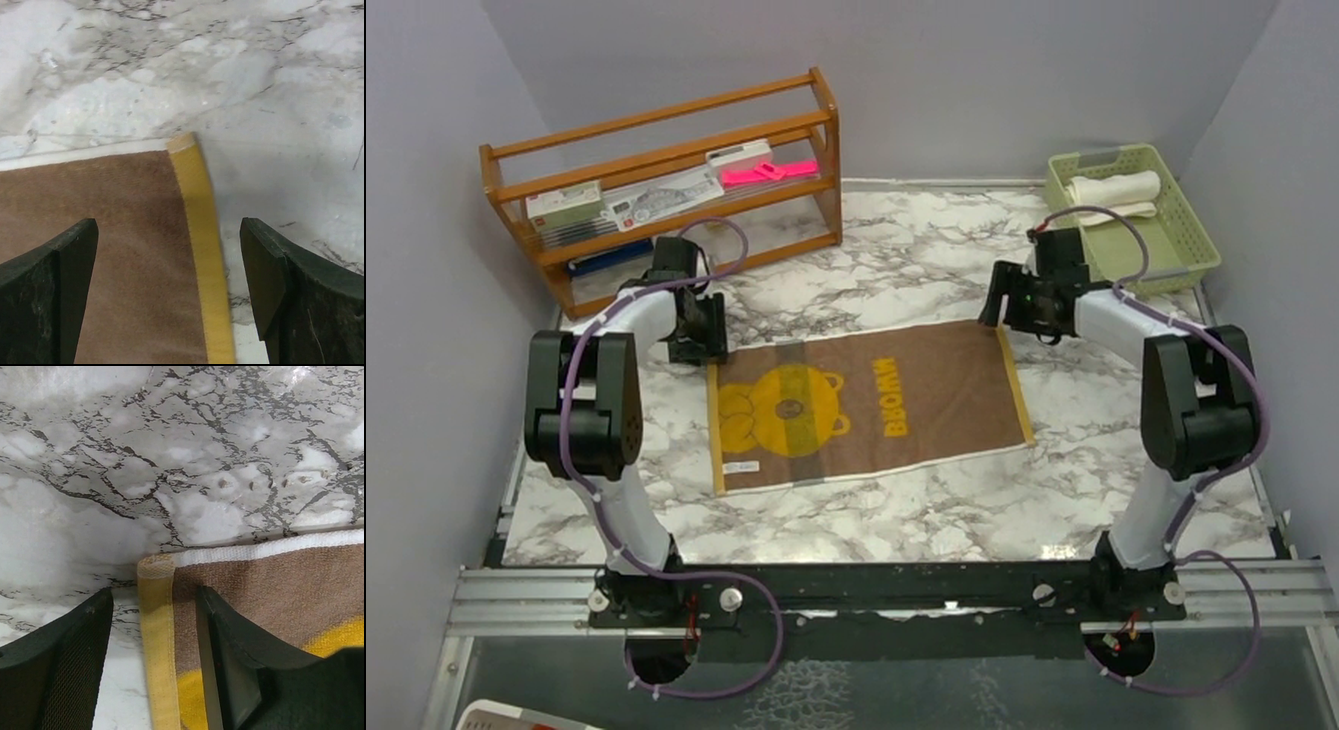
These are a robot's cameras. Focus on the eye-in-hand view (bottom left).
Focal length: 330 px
1. please estimate depth for the yellow hem @ (157, 616)
No need to be exact.
It's roughly 16 centimeters from the lens.
